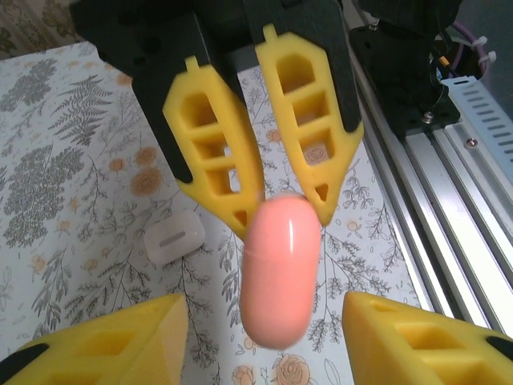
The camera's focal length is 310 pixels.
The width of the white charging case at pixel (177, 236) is 4 cm.
